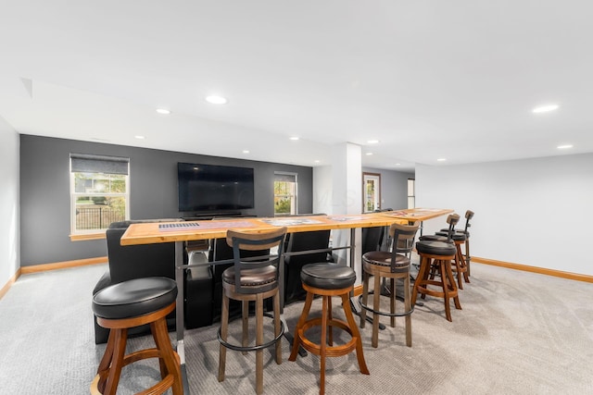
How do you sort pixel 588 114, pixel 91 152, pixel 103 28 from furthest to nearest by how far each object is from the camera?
pixel 91 152, pixel 588 114, pixel 103 28

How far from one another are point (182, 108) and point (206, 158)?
3.95 metres

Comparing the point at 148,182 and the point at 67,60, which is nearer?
the point at 67,60

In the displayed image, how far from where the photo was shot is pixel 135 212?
5.04m

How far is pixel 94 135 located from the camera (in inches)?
155

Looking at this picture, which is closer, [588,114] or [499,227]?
[588,114]

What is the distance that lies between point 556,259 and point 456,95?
15.0ft

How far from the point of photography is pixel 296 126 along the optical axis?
274cm

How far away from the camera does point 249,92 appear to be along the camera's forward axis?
184cm

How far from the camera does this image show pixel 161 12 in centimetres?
102

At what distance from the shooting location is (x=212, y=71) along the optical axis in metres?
1.52

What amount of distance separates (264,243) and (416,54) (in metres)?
1.34

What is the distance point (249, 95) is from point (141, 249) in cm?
157

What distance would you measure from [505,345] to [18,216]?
21.5 ft

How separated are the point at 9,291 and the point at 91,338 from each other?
2.20m

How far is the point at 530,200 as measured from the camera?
4.54 meters

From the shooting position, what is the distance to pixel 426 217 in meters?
2.93

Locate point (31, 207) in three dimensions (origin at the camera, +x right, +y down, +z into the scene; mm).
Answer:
(-4428, 170, 4020)

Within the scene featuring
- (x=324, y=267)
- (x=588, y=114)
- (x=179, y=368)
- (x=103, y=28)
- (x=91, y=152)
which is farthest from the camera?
(x=91, y=152)

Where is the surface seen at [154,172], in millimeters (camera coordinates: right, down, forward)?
(-3101, -545, 5254)

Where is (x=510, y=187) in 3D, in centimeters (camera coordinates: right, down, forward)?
(423, -20, 476)

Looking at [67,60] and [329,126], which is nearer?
[67,60]

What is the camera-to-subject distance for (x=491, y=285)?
3570 millimetres
